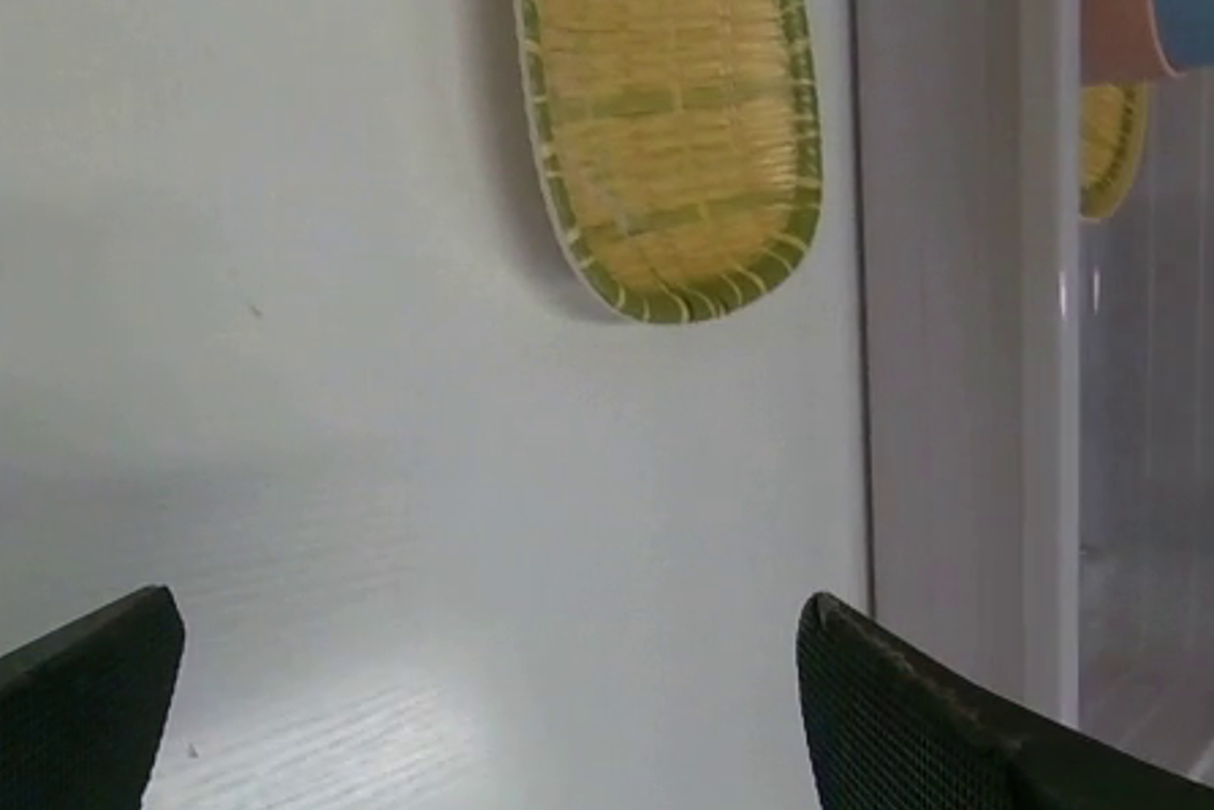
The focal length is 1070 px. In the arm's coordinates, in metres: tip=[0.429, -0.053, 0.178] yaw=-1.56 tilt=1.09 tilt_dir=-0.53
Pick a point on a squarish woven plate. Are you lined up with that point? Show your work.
Squarish woven plate: pixel (672, 96)
Spot straight below the gripper: (46, 542)
Gap right in the image ≈ 0.233 m
Gap up in the image ≈ 0.165 m
Image right, in the arm's axes = (cos(yaw), sin(yaw)) = (cos(-1.56), sin(-1.56)) = (0.011, -1.000)
Image up, in the arm's axes = (-sin(yaw), cos(yaw)) = (1.000, 0.011)
Move = gap right × image right + gap up × image up = 0.233 × (0.011, -1.000) + 0.165 × (1.000, 0.011) = (0.168, -0.231) m
Target = tip + move = (0.429, -0.053) + (0.168, -0.231) = (0.597, -0.284) m
Distance to move = √(0.168² + (-0.231)²) = 0.286 m
Lined up (within 0.02 m)? 0.286 ≥ 0.02, so no
